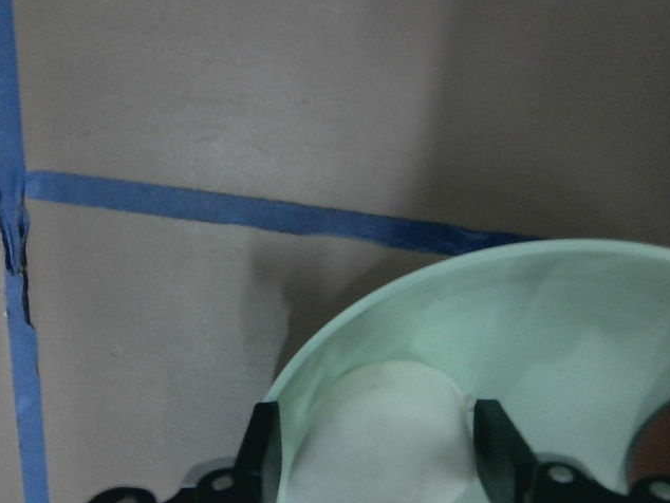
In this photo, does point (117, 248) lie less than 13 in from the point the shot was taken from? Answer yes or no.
yes
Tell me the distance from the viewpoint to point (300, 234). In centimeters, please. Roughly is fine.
16 cm
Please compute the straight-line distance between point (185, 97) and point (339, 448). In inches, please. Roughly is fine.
4 in
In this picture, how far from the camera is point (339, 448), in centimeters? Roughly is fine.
14 cm
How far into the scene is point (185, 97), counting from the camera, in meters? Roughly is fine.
0.14 m
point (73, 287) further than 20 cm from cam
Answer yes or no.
no
